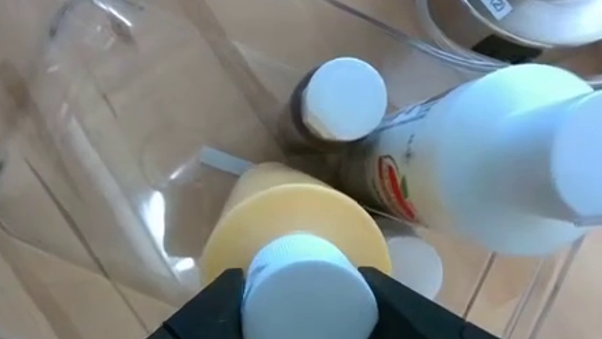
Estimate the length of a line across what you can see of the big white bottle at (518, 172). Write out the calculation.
True size ≈ 4.8 cm
Endpoints: (481, 77), (550, 251)
Apparent size = √((550 - 481)² + (251 - 77)²) = 187 px
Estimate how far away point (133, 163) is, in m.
0.245
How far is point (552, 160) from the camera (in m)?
0.087
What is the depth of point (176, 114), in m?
0.243
